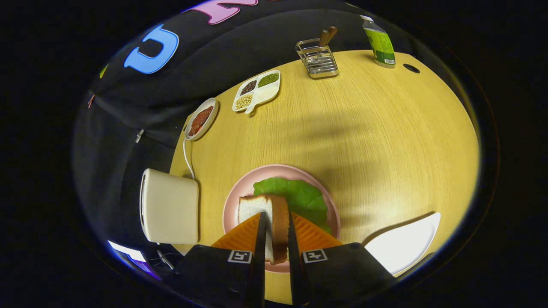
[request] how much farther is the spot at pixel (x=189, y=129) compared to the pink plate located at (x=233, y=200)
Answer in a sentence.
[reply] The spot at pixel (x=189, y=129) is farther by 10.5 inches.
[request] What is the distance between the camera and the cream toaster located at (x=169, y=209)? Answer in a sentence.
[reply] Its depth is about 9.1 inches.
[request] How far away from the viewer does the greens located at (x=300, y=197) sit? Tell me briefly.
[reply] Maybe 7.1 inches.
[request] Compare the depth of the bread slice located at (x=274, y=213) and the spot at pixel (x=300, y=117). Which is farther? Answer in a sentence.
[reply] The farther one is the spot at pixel (x=300, y=117).
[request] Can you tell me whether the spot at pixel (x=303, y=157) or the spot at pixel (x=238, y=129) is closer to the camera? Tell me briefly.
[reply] Looks like the spot at pixel (x=303, y=157).
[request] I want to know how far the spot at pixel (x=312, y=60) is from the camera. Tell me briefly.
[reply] Depth: 9.0 inches.
